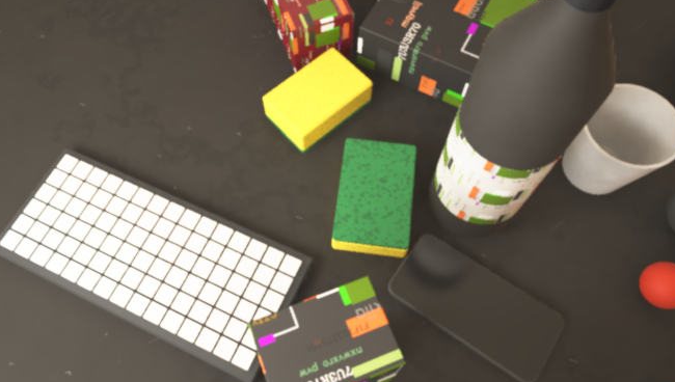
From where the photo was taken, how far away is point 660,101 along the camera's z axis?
539 millimetres

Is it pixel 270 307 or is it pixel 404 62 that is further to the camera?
pixel 404 62

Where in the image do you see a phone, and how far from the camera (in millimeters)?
[478, 307], 535 millimeters

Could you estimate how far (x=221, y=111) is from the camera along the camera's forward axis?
2.070ft

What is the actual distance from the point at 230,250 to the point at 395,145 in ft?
0.65

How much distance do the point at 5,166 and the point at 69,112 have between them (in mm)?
90

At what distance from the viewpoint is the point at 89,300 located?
1.730ft

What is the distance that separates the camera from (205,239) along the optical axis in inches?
21.65

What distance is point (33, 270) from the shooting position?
1.764 feet

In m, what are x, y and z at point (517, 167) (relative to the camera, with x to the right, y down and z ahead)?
(0.136, -0.018, 0.426)

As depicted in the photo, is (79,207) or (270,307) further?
(79,207)

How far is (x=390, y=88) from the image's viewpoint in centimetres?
64.5

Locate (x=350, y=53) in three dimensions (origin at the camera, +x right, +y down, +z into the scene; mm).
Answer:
(15, -163, 659)

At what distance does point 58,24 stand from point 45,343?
39.5 cm

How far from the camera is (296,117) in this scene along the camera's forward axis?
58.3 cm

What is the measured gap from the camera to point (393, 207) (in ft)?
1.81

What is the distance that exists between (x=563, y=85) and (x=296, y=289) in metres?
0.30

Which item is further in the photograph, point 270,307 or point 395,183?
point 395,183

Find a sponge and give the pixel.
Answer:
(318,100)
